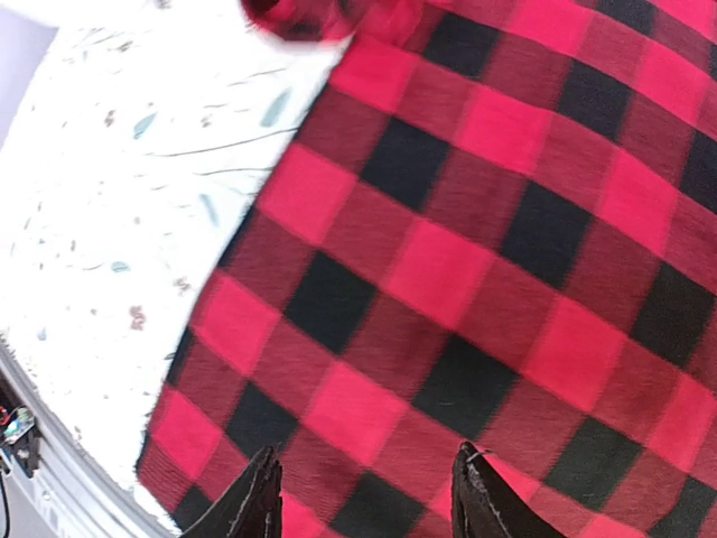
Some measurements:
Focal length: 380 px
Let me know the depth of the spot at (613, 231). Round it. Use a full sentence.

The spot at (613, 231) appears at a camera distance of 15 cm.

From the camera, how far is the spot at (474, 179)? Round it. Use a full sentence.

Looking through the camera, the spot at (474, 179) is about 17 cm away.

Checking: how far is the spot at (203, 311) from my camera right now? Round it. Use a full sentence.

The spot at (203, 311) sits 20 cm from the camera.

